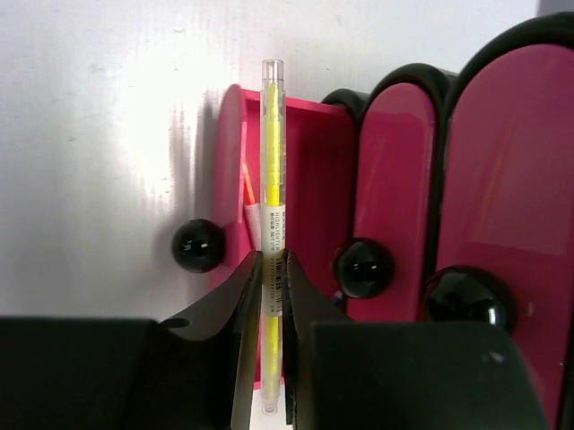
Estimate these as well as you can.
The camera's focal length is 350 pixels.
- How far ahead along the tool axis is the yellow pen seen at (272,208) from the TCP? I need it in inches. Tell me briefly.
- The approach-axis offset between the TCP and the yellow pen seen at (272,208) is 0.3 inches.
